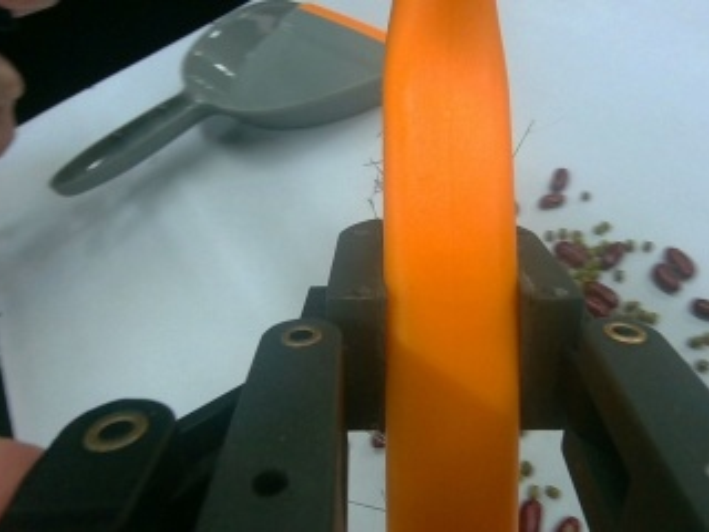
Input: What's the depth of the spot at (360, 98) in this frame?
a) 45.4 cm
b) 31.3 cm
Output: b) 31.3 cm
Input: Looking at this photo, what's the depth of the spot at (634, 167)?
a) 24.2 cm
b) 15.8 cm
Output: a) 24.2 cm
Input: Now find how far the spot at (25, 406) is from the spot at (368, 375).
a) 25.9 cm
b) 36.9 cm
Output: a) 25.9 cm
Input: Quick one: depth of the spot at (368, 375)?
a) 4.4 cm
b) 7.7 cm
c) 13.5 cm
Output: b) 7.7 cm
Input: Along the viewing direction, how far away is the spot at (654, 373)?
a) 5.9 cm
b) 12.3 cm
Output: a) 5.9 cm
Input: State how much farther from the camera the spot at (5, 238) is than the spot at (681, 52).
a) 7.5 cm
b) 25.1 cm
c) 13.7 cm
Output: a) 7.5 cm
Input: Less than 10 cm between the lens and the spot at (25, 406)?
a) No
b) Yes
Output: a) No
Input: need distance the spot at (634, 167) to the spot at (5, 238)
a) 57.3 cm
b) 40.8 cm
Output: b) 40.8 cm
